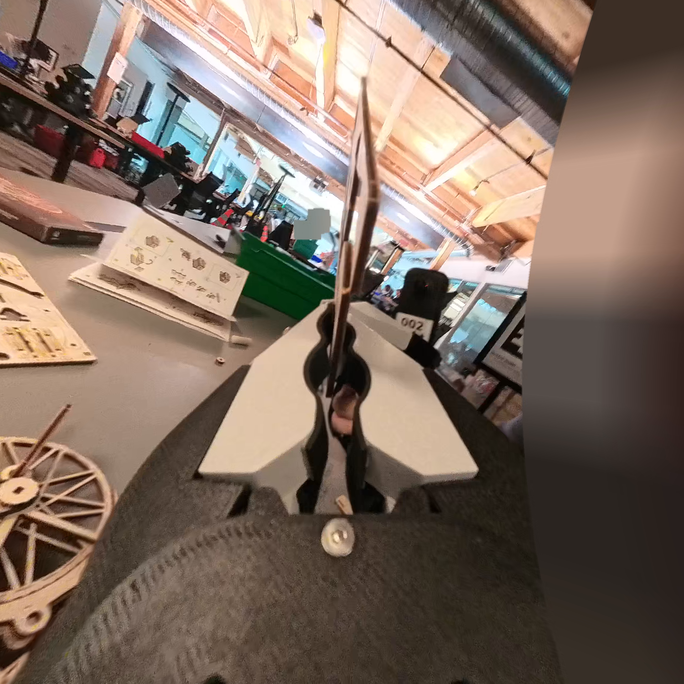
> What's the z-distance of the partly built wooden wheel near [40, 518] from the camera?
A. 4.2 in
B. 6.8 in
A
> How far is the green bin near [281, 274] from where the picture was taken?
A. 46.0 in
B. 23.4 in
B
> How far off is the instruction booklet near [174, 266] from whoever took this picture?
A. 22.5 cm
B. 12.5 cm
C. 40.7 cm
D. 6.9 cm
C
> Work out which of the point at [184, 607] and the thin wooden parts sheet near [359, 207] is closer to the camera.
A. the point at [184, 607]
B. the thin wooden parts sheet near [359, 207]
A
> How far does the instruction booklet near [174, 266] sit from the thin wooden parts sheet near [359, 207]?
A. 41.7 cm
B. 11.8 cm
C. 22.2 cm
A
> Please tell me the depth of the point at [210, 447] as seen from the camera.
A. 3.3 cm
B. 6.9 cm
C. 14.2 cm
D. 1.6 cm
B
